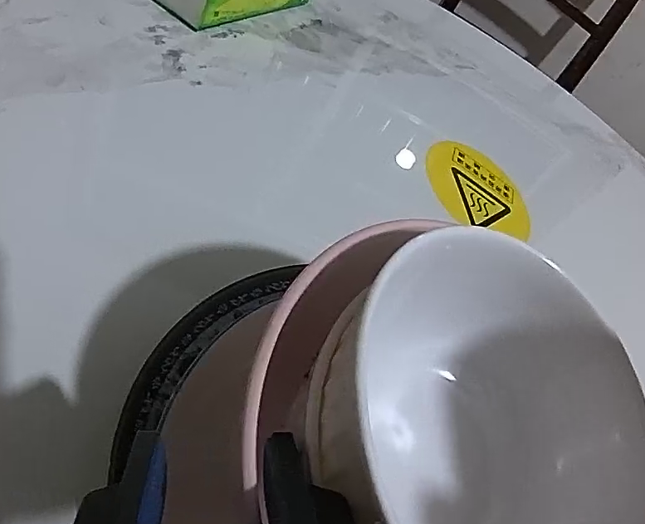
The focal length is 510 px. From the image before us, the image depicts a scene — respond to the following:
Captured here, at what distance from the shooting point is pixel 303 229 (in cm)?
27.9

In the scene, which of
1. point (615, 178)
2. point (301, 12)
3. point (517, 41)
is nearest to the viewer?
point (301, 12)

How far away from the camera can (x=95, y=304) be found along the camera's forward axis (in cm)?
20.8

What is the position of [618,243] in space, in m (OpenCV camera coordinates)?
(0.292, -0.025, 0.441)

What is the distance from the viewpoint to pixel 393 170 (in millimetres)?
340

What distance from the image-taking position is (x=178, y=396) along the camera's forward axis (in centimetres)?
16.4

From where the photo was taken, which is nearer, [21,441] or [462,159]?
[21,441]

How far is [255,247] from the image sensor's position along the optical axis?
0.851ft

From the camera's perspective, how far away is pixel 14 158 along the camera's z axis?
23.0 cm

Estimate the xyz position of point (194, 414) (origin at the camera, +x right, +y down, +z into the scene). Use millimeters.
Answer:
(-42, 51, 162)

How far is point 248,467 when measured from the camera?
0.333 ft

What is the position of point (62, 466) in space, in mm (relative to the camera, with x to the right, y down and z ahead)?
(-99, 79, 167)

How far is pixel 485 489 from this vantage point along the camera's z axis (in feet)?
0.52

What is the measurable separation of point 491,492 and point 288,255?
15.5cm

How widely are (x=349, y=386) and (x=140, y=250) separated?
0.541ft

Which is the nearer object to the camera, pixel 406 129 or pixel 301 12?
pixel 406 129

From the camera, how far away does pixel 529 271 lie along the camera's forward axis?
15.5 centimetres

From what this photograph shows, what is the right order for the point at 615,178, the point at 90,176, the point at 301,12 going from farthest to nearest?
1. the point at 615,178
2. the point at 301,12
3. the point at 90,176

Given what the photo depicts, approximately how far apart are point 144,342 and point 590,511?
0.19 metres

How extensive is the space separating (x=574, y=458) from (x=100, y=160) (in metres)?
0.26

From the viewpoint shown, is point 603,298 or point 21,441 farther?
point 603,298

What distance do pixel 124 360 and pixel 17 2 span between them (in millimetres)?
299

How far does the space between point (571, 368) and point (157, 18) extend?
34.9 cm
